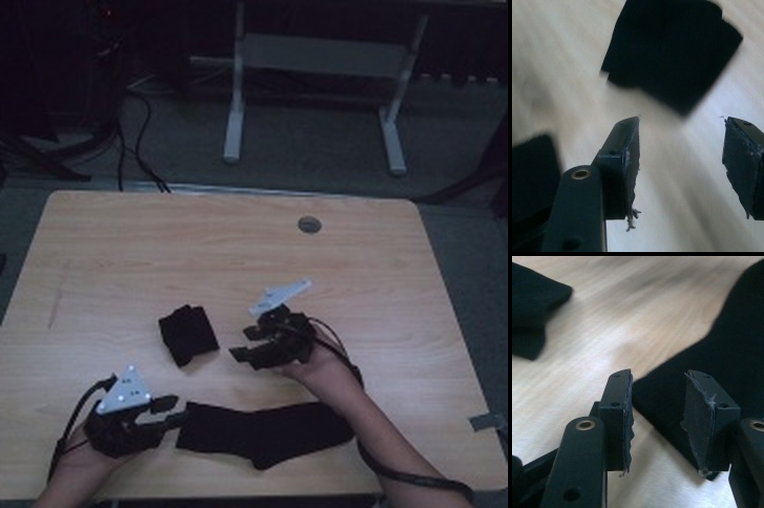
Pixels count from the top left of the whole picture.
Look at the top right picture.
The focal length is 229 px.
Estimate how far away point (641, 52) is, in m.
0.179
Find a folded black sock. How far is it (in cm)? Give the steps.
Position in the image: (674, 50)
Edges: (617, 22), (722, 71)
Size in pixels = sqrt((722 - 617)^2 + (71 - 22)^2) = 116 px
Physical size ≈ 9.5 cm
Depth = focal length * physical size / size in pixels = 229 * 9.5 / 116 = 18.8 cm
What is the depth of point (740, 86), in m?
0.181
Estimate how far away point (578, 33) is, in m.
0.226
